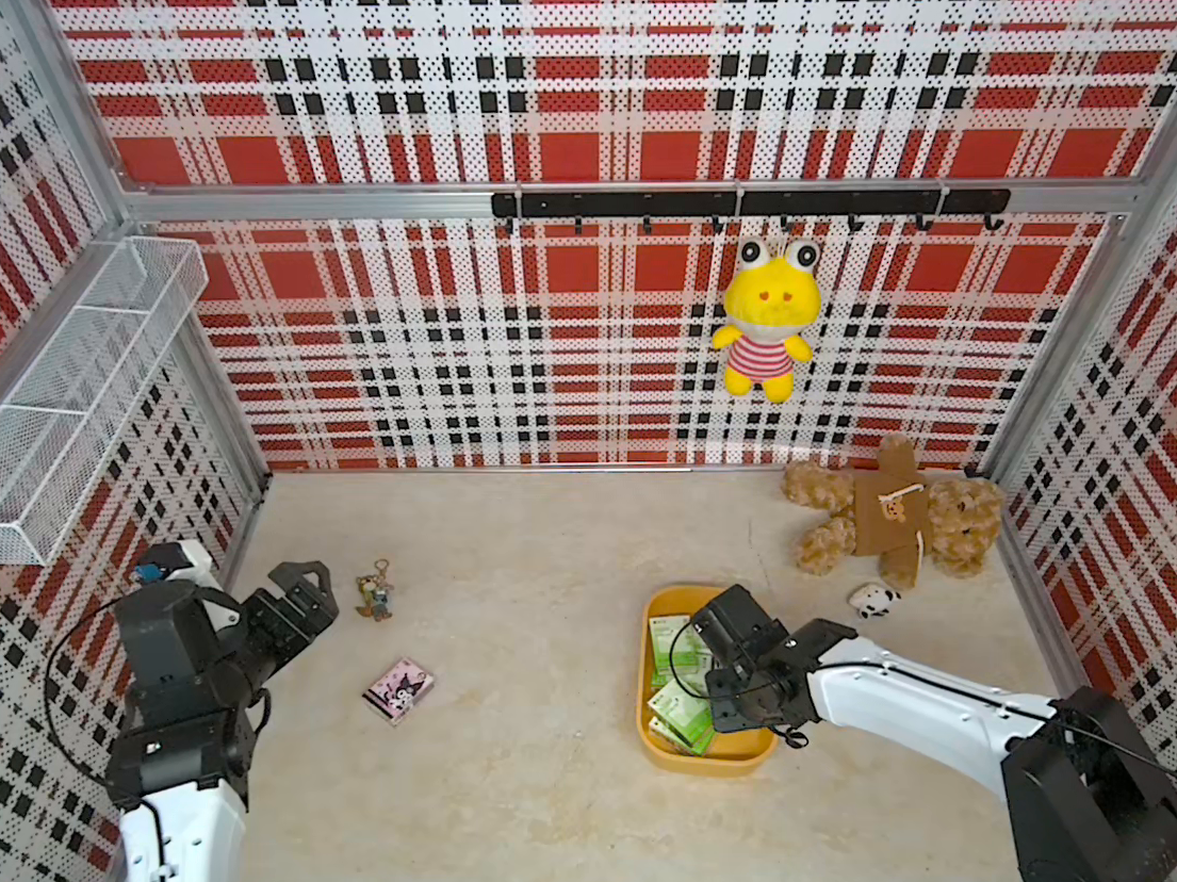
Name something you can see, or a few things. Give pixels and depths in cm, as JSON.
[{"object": "white wire mesh basket", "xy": [13, 490], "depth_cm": 70.4}, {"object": "small keychain charm", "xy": [376, 601], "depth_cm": 107.0}, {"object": "pink tissue pack", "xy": [404, 685], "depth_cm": 97.2}]
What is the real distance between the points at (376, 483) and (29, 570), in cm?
54.1
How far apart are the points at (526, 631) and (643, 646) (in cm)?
17.9
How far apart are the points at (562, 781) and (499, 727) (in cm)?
10.7
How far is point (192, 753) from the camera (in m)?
0.520
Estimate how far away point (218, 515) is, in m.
1.185
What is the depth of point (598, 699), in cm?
98.9
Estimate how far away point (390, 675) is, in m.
0.983
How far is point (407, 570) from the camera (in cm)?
112.3
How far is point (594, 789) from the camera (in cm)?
91.0
